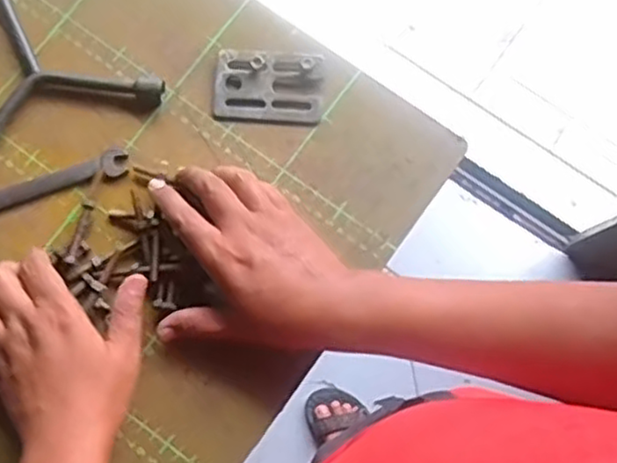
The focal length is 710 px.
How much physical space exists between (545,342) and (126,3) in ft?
1.25

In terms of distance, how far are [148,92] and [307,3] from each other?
1157 millimetres

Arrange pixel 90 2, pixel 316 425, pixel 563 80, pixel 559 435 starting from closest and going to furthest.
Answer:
pixel 559 435 → pixel 90 2 → pixel 316 425 → pixel 563 80

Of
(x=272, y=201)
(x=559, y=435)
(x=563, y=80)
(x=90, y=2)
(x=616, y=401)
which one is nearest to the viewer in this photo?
(x=559, y=435)

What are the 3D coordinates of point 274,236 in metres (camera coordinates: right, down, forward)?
(-0.022, 0.004, 0.454)

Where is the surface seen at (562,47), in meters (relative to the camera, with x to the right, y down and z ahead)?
(0.540, -0.391, 1.566)

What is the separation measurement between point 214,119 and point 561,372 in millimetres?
290

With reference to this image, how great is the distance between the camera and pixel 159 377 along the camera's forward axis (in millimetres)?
473

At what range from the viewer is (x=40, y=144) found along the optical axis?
19.79 inches

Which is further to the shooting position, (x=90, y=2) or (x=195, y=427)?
(x=90, y=2)

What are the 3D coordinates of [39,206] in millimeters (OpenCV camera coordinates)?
(-191, -18, 493)

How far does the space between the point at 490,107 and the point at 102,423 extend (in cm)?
126.7

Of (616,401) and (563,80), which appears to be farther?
(563,80)

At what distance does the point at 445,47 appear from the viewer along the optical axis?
152.9 cm

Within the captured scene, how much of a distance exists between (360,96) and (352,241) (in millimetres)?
108

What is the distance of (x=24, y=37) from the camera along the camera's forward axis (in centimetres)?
51.0

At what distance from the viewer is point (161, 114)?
51.7 cm

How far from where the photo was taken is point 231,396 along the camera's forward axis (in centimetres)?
47.0

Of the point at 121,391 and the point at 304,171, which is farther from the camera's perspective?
the point at 304,171

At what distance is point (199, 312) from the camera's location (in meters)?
0.46

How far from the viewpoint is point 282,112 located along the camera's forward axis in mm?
520

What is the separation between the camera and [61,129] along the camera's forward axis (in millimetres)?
505
